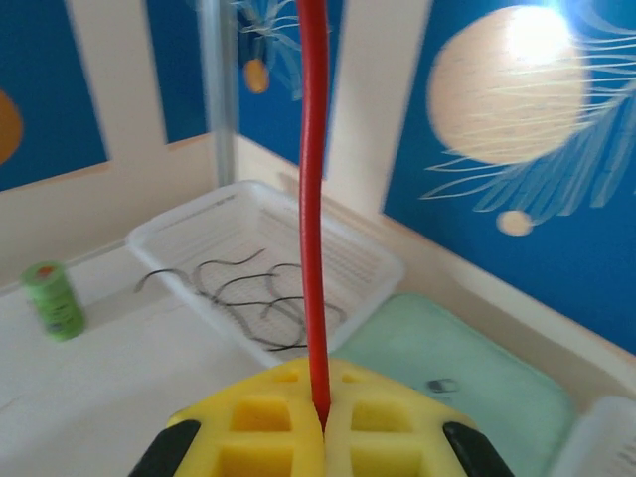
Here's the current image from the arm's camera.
The estimated depth of pixel <466, 47> from the camera is 442 millimeters.
The range from the camera to pixel <260, 150> is 789 millimeters.
Pixel <153, 235> sits deeper in the scene than pixel <188, 424>, by 530 millimeters.
The direct distance between pixel <260, 150> and pixel <603, 71> works out to 571 millimeters.
The depth of pixel <392, 233> is 636 millimeters.
Checking pixel <568, 269> against pixel <603, 71>, the farther from the camera turns out to be pixel <568, 269>.
